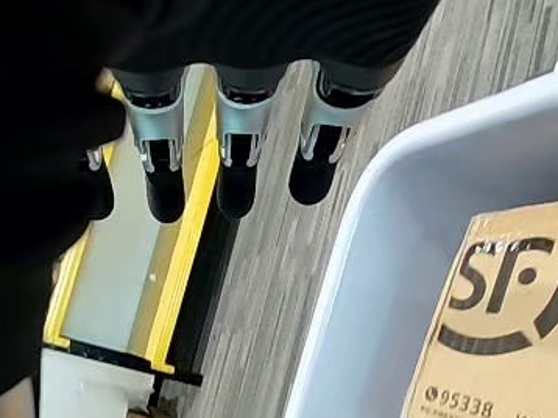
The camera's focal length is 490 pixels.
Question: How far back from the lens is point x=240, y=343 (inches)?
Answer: That's 53.9 inches.

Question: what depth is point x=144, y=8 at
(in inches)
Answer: Around 2.5 inches.

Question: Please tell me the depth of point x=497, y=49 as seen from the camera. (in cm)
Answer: The depth is 94.8 centimetres.

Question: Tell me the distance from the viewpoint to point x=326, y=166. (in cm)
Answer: It's about 16.0 centimetres away.

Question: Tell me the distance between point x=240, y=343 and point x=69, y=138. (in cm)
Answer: About 136.7 centimetres.

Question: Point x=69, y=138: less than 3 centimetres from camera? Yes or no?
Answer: no

